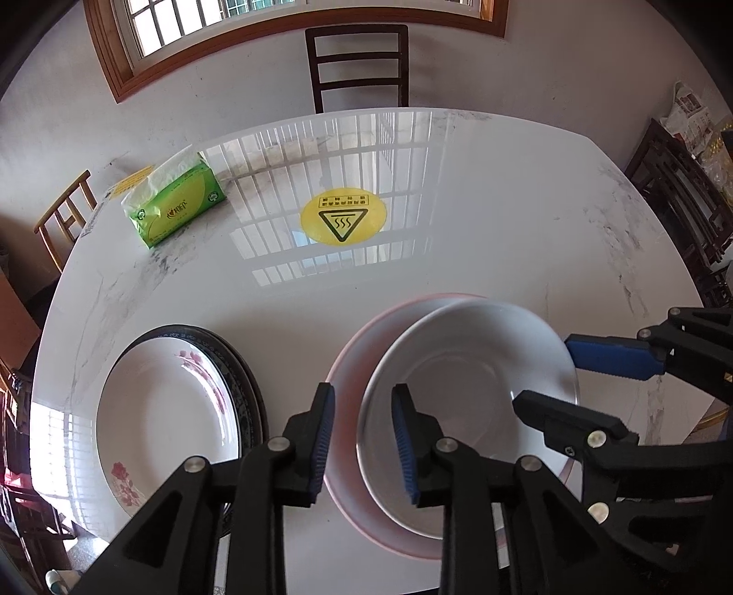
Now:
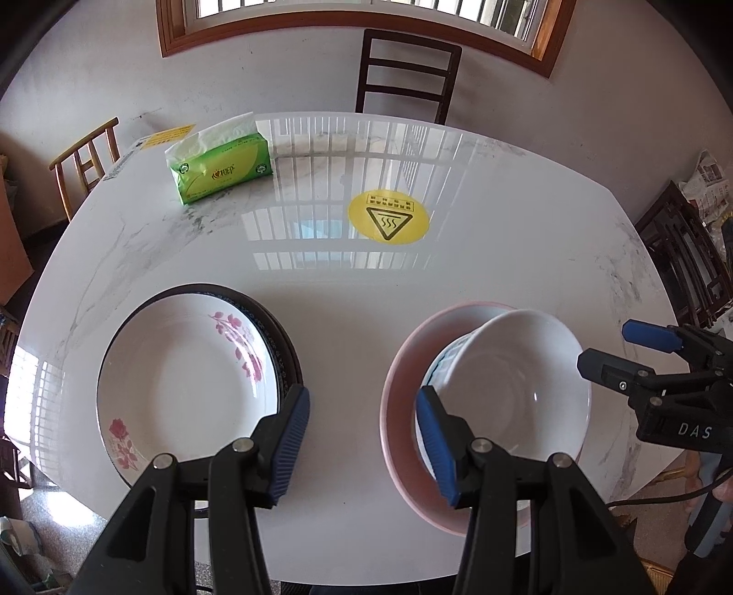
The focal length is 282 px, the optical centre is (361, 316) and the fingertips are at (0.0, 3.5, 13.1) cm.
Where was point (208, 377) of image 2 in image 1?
[186, 413]
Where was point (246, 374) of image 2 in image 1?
[213, 406]
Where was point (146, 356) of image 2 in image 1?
[132, 401]
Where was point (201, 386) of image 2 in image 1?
[182, 423]
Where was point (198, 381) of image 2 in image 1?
[179, 418]
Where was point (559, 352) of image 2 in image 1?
[525, 342]
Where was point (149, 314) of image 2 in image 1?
[127, 363]
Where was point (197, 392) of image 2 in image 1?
[179, 428]
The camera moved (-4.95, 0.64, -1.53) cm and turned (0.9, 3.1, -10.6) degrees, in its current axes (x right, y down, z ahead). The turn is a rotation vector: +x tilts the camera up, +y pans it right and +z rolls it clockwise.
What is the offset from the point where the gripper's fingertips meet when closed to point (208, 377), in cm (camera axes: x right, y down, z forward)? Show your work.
Match in image 1: (186, 413)
Lens distortion: too large to triangulate
Estimated depth ≈ 20.7 cm
Right of the camera ≈ -12.8 cm
Down from the camera ≈ 5.1 cm
Offset = (right, down, depth) - fingertips = (-12.8, 5.1, 20.7) - (0.0, 3.5, 13.1) = (-12.8, 1.6, 7.6) cm
Between the fingers? no
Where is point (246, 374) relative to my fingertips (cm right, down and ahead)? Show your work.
Match in image 1: (213, 406)
Lens distortion: too large to triangulate
Estimated depth ≈ 20.2 cm
Right of the camera ≈ -8.9 cm
Down from the camera ≈ 4.5 cm
Offset = (right, down, depth) - fingertips = (-8.9, 4.5, 20.2) - (0.0, 3.5, 13.1) = (-8.9, 1.0, 7.1) cm
Between the fingers? no
